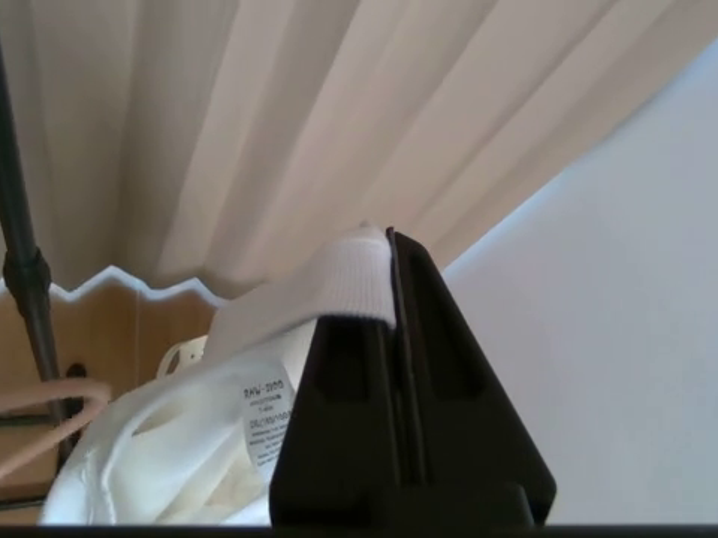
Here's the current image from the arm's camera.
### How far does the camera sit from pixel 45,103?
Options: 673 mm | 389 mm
673 mm

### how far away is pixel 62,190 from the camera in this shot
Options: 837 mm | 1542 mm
837 mm

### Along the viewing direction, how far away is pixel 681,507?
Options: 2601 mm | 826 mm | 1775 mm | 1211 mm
826 mm

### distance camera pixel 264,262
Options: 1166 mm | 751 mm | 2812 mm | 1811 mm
1166 mm

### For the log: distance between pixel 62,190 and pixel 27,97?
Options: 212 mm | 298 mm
212 mm

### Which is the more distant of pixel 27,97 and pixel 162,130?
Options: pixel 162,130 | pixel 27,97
pixel 162,130

